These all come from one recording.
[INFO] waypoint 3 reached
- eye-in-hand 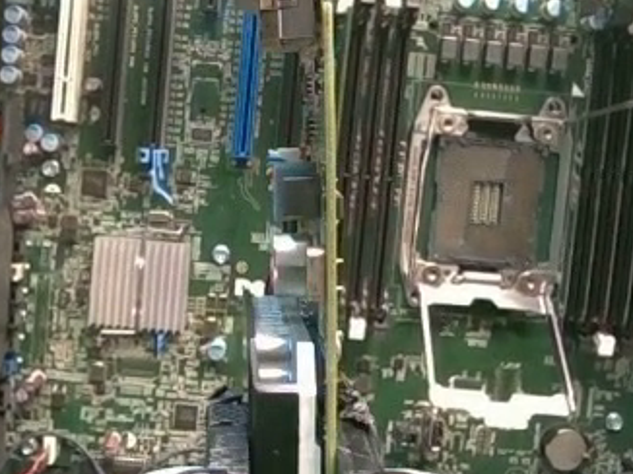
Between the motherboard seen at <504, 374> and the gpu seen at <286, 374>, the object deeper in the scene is the motherboard.
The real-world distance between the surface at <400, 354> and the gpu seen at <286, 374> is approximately 25 centimetres.
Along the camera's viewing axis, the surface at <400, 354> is 37 centimetres out.
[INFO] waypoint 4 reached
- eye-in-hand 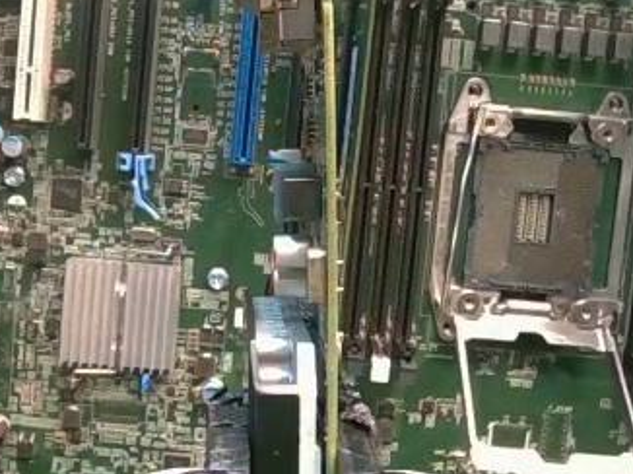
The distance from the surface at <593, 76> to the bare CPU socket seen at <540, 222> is 6 centimetres.
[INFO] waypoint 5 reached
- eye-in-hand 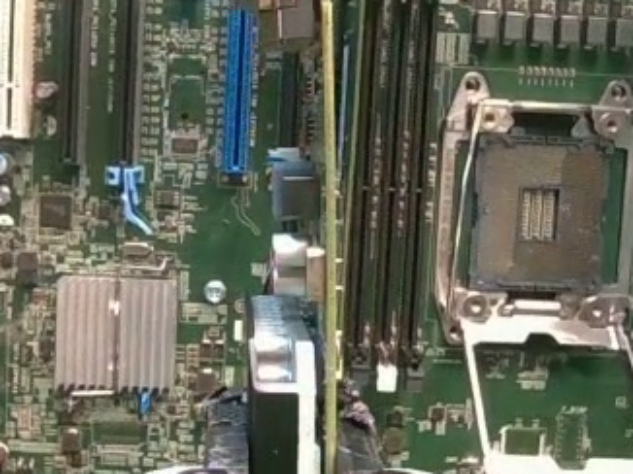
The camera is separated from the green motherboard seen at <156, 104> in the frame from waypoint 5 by 28 centimetres.
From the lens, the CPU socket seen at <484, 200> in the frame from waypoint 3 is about 37 centimetres away.
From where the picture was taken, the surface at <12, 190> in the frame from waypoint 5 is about 28 centimetres away.
